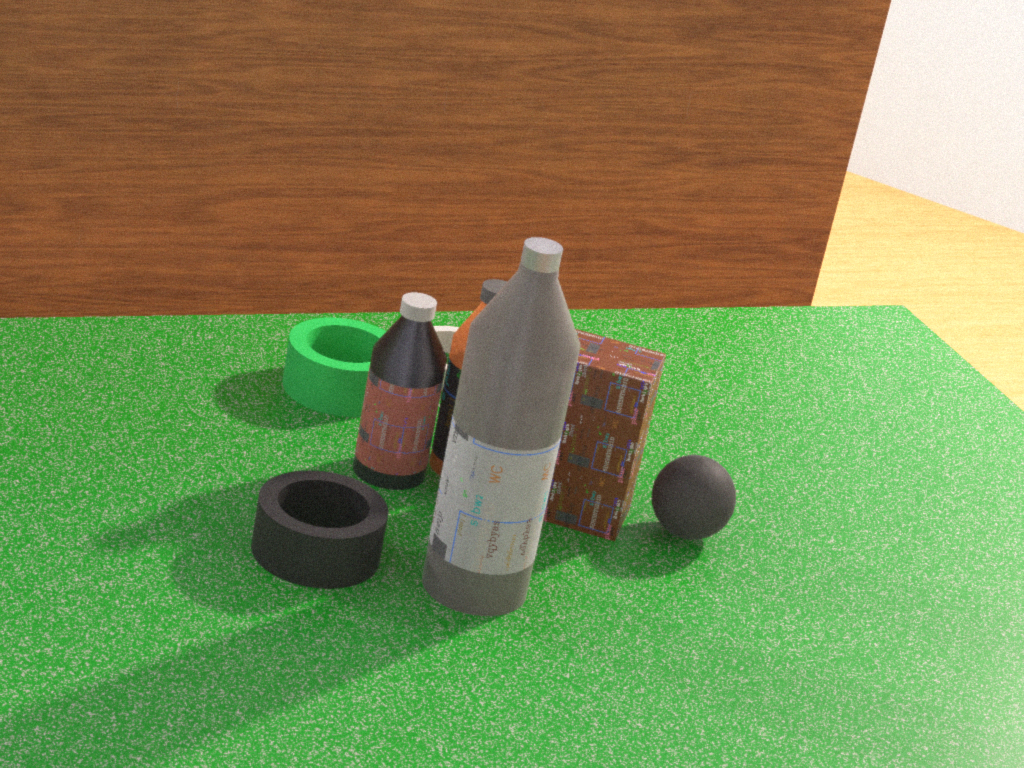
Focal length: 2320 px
the box at [603, 435] ↔ the point at [350, 645] distance: 0.3 m
the ball at [693, 497] ↔ the point at [268, 301] distance: 0.7 m
the point at [779, 7] ↔ the bottle at [503, 441] distance: 1.0 m
the point at [360, 342] ↔ the point at [546, 241] distance: 0.5 m
